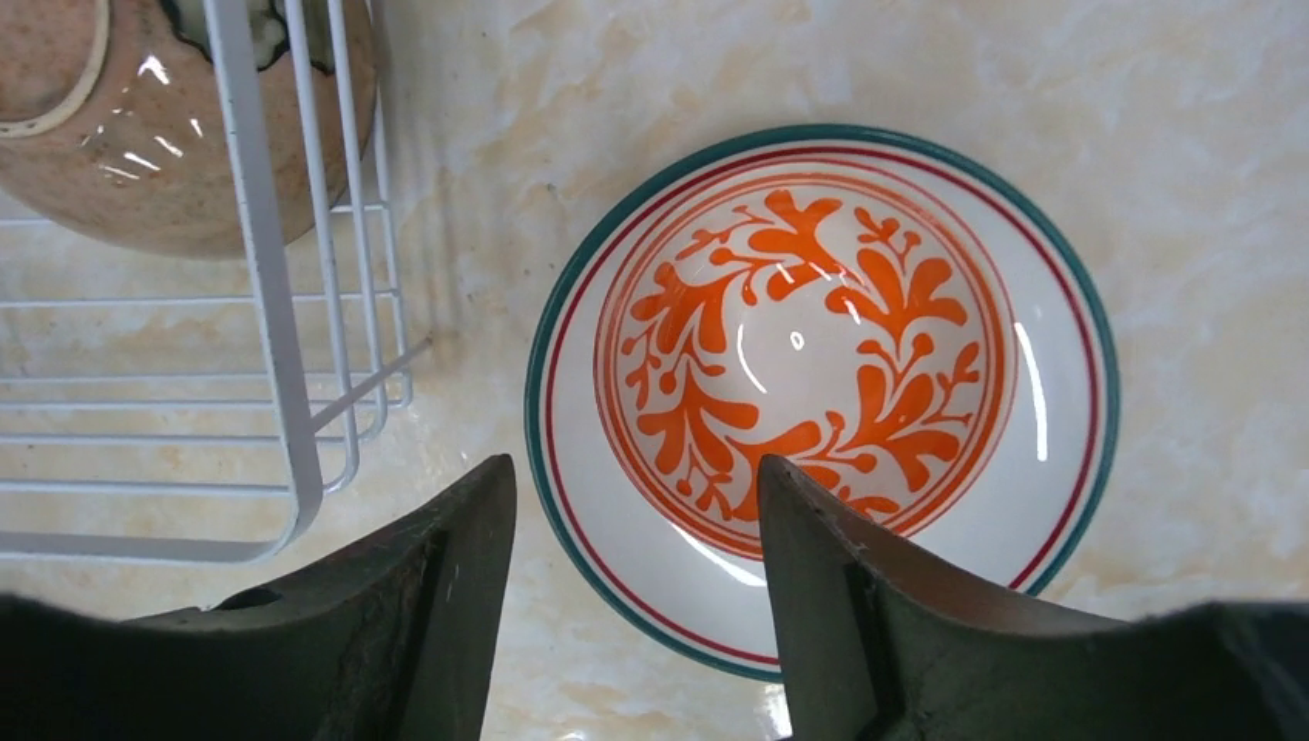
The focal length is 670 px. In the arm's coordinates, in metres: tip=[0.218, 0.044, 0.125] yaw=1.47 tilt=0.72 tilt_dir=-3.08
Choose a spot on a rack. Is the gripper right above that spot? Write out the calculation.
Rack: pixel (193, 440)
Going straight down, the gripper lands at: (669, 406)
Offset right in the image ≈ -0.210 m
Offset up in the image ≈ -0.031 m
Image right, in the arm's axes = (cos(yaw), sin(yaw)) = (cos(1.47), sin(1.47)) = (0.101, 0.995)
Image up, in the arm's axes = (-sin(yaw), cos(yaw)) = (-0.995, 0.101)
Move = offset right × image right + offset up × image up = -0.210 × (0.101, 0.995) + (-0.031) × (-0.995, 0.101) = (0.010, -0.212) m
Target = tip + move = (0.218, 0.044) + (0.010, -0.212) = (0.228, -0.168) m
Distance to move = √(0.010² + (-0.212)²) = 0.212 m
Lined up (within 0.02 m)? 0.212 ≥ 0.02, so no
